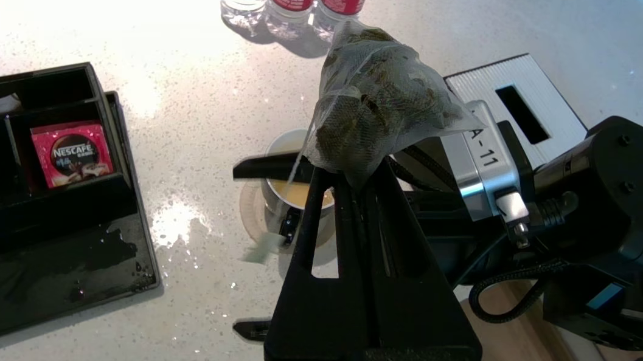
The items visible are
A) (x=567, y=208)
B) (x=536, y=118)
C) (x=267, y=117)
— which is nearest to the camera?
(x=567, y=208)

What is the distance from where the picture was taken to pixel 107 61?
49.8 cm

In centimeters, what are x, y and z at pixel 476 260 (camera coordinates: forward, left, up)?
(21.9, -8.5, -4.4)

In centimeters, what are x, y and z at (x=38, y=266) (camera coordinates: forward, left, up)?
(38.5, 28.2, -8.5)

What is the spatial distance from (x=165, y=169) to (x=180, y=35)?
0.673 feet

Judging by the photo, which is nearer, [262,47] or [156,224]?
[156,224]

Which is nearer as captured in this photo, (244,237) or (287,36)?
(244,237)

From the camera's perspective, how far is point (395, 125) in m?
0.11

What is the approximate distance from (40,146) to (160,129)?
0.13 metres

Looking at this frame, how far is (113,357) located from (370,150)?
38.0 centimetres

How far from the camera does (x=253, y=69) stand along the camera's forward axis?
0.55 m

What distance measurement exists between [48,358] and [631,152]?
1.551ft

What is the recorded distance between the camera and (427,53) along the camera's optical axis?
0.63 meters

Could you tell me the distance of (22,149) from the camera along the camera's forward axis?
0.36 metres

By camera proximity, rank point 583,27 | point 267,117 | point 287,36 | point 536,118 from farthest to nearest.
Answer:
point 583,27 → point 287,36 → point 267,117 → point 536,118

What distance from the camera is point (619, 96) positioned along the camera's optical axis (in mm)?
711

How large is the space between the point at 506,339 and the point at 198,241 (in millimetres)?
1188

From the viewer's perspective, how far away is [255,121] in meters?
0.52

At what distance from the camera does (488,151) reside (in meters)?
0.19

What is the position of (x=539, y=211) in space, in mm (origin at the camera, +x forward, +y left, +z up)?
(195, -107, -15)

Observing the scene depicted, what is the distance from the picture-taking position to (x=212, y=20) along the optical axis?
0.56 metres

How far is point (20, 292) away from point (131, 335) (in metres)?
0.11

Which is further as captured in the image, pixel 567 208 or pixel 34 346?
pixel 34 346
